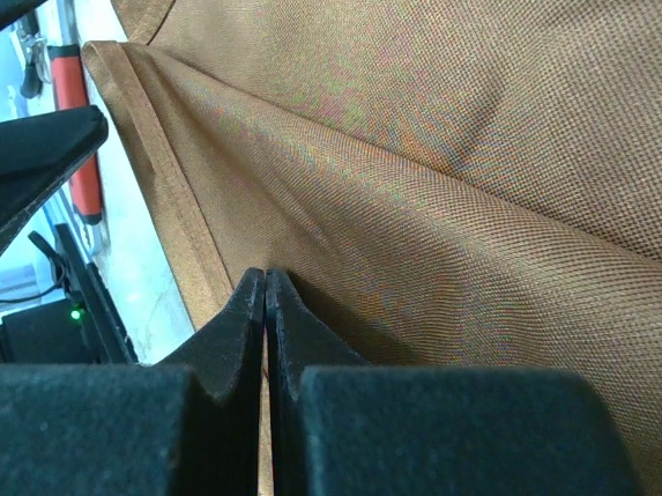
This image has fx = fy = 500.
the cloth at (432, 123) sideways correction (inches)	right by 1.3
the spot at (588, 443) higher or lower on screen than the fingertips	lower
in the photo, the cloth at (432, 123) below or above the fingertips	above
